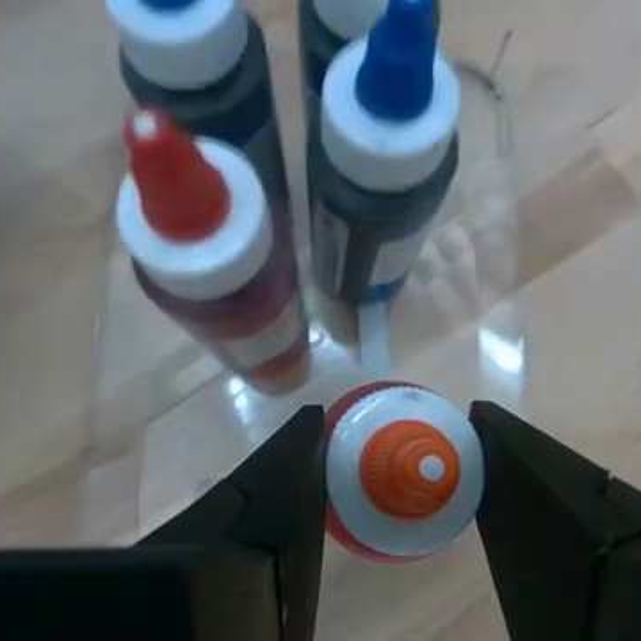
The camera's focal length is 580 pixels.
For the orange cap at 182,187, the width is 0.4 inches.
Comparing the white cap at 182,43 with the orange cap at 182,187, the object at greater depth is the white cap.
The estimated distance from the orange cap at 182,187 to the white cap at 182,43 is 1.7 inches.
